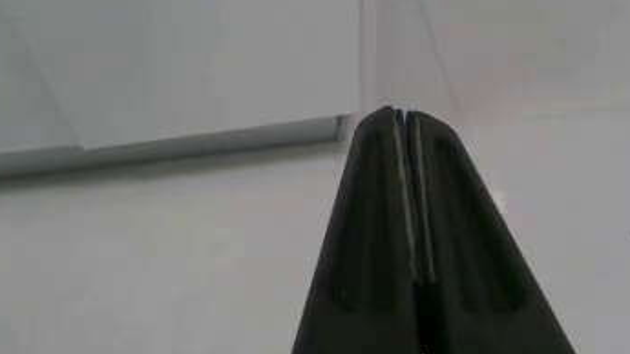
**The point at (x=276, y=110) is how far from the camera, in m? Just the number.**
0.805

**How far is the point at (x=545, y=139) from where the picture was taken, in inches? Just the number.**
36.4

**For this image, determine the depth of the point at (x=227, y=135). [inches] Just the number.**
36.1

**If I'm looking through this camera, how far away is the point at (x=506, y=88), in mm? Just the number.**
995

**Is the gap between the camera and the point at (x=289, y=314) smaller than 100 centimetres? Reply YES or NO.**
YES

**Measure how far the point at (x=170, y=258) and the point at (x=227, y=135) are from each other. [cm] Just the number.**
20.2

